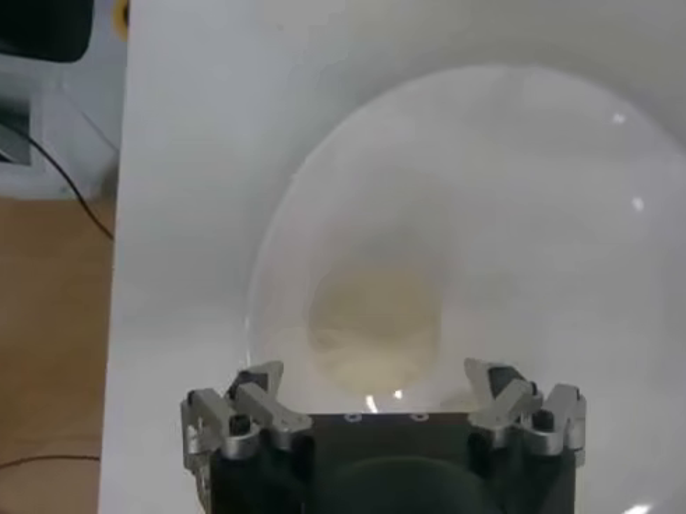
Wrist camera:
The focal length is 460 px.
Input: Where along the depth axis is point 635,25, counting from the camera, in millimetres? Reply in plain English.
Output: The estimated depth of point 635,25 from the camera is 290mm.
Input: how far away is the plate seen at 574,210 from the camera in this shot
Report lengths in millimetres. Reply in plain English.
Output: The plate seen at 574,210 sits 290mm from the camera.
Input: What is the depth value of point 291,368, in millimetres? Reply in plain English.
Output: Seen from the camera, point 291,368 lies at a depth of 277mm.
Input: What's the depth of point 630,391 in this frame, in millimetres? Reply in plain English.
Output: The distance from the camera to point 630,391 comes out to 296mm.
